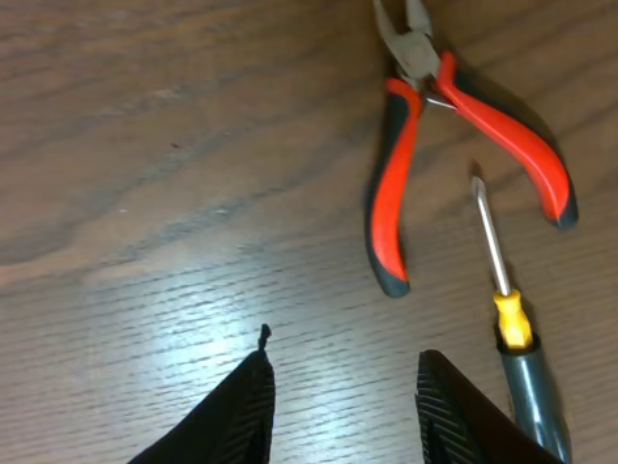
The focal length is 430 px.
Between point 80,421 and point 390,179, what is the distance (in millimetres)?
173

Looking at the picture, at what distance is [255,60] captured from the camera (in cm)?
15.1

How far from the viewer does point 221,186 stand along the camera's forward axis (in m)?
0.16

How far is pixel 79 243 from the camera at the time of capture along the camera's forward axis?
0.17 metres

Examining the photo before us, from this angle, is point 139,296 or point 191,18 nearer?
point 191,18

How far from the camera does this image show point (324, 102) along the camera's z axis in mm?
154

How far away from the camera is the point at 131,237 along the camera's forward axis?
0.17 metres

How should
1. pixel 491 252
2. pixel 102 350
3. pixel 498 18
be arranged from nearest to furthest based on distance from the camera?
1. pixel 498 18
2. pixel 491 252
3. pixel 102 350

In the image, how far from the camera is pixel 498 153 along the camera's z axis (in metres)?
0.16

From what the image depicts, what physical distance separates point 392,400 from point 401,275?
0.07 m

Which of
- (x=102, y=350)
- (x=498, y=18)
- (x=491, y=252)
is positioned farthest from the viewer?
(x=102, y=350)

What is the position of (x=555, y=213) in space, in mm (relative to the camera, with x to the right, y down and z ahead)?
(93, -7, 152)

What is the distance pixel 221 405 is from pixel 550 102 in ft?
0.51

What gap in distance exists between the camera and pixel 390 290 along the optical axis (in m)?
0.16

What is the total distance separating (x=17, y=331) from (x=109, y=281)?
46mm

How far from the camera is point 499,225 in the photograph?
0.547ft

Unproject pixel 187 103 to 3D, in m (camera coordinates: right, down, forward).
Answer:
(-0.043, -0.046, 0.156)

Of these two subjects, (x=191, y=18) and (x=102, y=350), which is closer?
(x=191, y=18)

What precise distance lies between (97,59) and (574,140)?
17.8 cm

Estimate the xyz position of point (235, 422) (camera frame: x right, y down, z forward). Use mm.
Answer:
(-11, 30, 67)

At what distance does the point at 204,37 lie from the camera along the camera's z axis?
14.9cm

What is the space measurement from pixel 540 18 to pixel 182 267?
16.4 cm

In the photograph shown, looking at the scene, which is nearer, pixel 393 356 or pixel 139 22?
pixel 139 22
